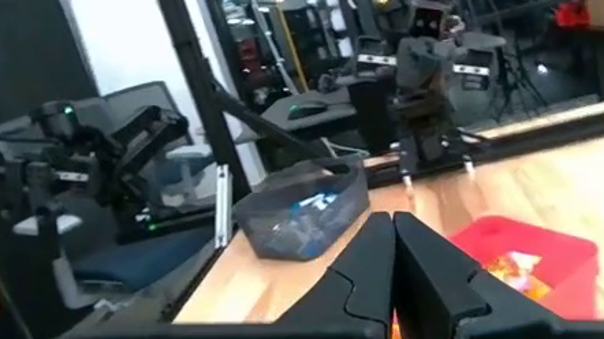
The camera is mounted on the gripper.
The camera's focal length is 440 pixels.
further back: pixel column 488, row 230 or pixel column 556, row 62 = pixel column 556, row 62
viewer distance to pixel column 554, row 167 = 63 cm
pixel column 176, row 252 to pixel column 418, row 133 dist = 122 cm
depth at pixel column 418, row 133 = 75 cm
